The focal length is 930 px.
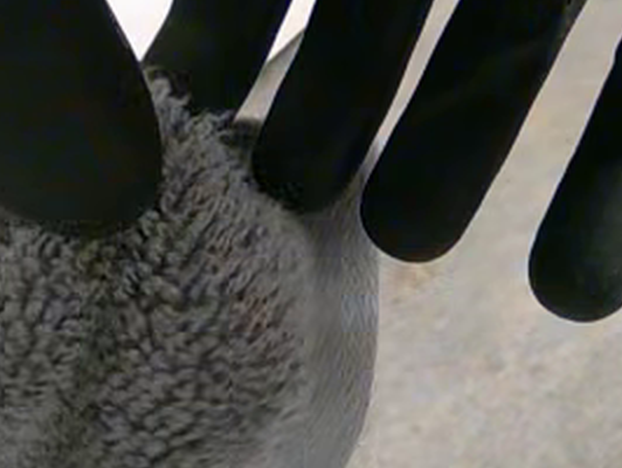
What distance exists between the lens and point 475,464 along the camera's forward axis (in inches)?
30.48

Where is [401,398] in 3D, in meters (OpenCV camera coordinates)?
(0.081, 0.149, 0.828)

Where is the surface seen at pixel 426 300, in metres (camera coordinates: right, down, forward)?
(0.107, 0.063, 0.858)

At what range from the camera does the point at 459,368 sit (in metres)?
0.816

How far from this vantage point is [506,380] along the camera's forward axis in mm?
792

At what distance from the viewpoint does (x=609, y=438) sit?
0.736 m

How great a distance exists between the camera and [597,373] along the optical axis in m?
0.762

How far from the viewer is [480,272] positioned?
84.6cm

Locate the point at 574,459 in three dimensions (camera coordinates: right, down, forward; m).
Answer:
(0.213, 0.183, 0.741)

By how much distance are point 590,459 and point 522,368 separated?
9.6 cm

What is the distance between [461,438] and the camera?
2.588ft

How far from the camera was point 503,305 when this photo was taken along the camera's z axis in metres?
0.822

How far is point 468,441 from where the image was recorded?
0.785 m
